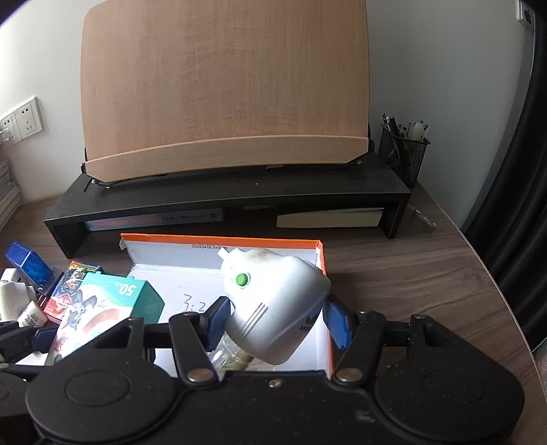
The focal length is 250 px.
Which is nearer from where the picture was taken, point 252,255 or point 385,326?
point 385,326

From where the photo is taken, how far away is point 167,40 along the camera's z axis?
0.719 feet

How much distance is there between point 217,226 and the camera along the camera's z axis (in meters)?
0.343

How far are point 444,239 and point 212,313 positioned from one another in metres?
0.363

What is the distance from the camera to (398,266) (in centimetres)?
29.1

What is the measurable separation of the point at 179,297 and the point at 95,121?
0.261m

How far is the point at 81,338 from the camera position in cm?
12.2

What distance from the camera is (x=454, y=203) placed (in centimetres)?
58.5

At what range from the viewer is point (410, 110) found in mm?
410

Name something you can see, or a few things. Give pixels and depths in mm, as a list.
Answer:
- green button (242, 279): 125 mm
- pen holder (403, 150): 384 mm

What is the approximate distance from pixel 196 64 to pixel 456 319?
42.7 cm

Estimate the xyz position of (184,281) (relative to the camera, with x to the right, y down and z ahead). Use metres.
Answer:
(-0.101, 0.047, 0.271)

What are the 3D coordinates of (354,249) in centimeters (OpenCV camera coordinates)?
(10.0, 1.2, 31.3)

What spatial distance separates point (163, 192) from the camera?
275 millimetres

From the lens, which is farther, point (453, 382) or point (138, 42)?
point (138, 42)

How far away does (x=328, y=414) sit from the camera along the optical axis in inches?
1.74

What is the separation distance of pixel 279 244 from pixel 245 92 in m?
0.183

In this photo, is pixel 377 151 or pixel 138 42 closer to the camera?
pixel 138 42
